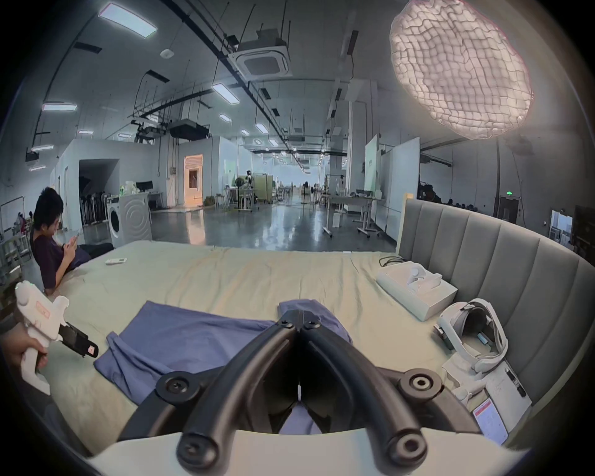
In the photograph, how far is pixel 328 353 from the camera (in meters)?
0.07

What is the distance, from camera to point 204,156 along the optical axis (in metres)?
6.17

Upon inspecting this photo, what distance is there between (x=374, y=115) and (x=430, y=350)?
694.3 cm

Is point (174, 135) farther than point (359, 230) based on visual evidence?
Yes

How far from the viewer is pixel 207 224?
3.89 m

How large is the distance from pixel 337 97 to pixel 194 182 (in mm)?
6700

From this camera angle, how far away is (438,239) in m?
0.62

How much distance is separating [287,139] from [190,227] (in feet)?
18.50

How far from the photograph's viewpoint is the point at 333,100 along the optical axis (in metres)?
5.23

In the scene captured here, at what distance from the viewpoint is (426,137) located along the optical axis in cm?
514.0

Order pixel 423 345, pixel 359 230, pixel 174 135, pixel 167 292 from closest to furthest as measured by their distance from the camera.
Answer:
pixel 423 345 < pixel 167 292 < pixel 359 230 < pixel 174 135

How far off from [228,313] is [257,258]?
427 millimetres

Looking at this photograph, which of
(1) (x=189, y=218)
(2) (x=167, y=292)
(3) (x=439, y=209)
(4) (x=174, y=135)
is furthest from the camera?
(4) (x=174, y=135)

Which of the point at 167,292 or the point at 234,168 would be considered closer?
the point at 167,292

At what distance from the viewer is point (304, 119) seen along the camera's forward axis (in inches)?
257.87

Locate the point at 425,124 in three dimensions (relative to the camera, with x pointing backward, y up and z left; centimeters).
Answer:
(-482.7, 452.3, -511.7)

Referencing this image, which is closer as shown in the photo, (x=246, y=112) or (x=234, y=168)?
(x=246, y=112)

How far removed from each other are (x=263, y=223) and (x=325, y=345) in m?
4.11

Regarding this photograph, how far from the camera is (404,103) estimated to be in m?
4.56

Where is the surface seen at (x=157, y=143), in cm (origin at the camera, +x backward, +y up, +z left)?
(-519.3, 397.0, 586.7)

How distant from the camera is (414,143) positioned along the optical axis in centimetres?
203.4

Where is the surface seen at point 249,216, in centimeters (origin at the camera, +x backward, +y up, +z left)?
(-483.1, 60.4, 135.8)

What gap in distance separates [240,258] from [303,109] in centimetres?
765.2
